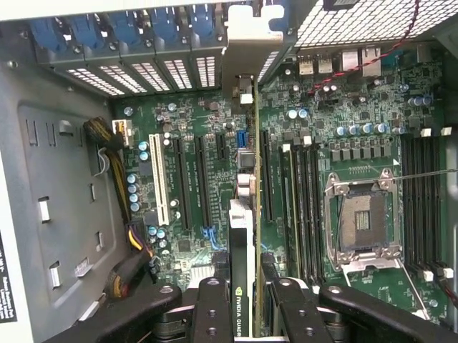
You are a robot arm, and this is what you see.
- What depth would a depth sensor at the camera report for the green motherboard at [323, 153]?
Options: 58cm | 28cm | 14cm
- 28cm
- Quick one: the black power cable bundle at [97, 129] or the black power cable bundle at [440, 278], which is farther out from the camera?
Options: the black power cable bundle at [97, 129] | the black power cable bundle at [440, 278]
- the black power cable bundle at [440, 278]
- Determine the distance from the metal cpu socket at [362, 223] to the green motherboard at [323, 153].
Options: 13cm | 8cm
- 8cm
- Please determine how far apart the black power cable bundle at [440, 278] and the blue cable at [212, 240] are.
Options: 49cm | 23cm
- 23cm
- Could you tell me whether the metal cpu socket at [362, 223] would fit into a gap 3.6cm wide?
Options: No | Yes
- No
